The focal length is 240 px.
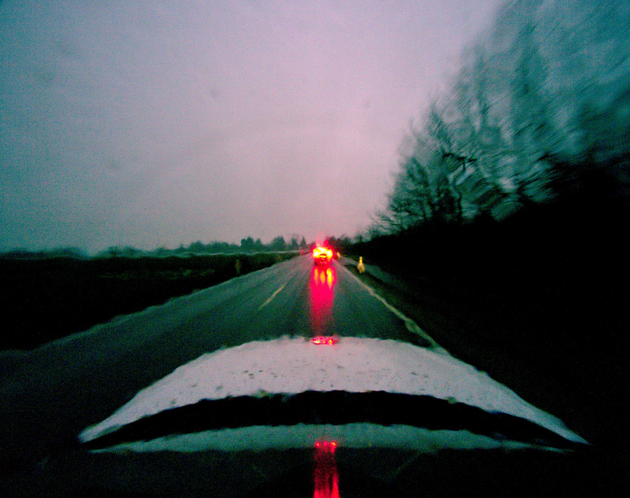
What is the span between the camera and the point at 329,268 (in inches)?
891

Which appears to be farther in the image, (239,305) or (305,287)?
(305,287)

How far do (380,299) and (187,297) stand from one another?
6839 millimetres

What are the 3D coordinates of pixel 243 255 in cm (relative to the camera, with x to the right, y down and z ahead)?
(-922, 91, 2853)

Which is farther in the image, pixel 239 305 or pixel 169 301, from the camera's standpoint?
pixel 169 301

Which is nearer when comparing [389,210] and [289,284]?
[289,284]

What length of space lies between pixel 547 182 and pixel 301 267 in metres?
15.2

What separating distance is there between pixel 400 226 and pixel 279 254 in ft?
57.6

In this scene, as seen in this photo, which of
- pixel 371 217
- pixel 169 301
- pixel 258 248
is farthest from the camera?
pixel 258 248

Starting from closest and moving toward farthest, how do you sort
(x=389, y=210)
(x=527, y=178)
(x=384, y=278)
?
(x=527, y=178)
(x=384, y=278)
(x=389, y=210)

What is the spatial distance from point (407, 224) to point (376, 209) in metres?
12.7

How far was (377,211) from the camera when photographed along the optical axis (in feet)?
105

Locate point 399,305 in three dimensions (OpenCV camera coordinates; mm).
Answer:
(2239, 1598, 6606)

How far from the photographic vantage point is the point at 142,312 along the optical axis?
259 inches

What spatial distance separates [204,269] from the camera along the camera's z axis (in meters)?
34.6

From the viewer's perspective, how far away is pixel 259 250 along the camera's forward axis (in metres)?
34.7

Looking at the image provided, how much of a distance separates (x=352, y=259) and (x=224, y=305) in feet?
36.7

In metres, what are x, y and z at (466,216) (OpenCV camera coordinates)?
(8.41, -1.75, 13.48)

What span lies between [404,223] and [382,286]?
36.8ft

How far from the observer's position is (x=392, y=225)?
103 feet

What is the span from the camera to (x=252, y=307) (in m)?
6.51

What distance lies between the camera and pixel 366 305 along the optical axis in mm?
6251

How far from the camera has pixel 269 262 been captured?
33982mm
